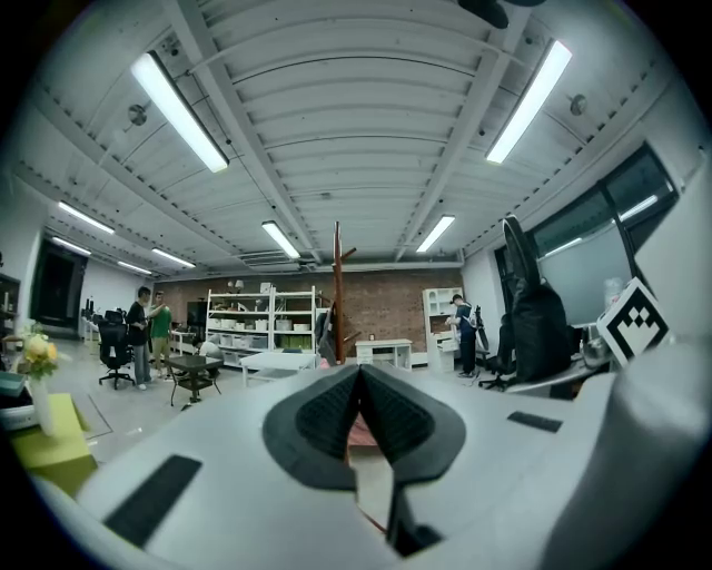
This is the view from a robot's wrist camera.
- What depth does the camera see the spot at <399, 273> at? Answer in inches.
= 160.9
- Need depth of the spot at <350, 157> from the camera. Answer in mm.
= 1462
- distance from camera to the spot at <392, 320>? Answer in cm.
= 384.8
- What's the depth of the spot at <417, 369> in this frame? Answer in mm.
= 3445
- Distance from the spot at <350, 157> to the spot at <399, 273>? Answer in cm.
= 302.8
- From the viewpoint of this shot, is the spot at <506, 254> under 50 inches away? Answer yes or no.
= No.
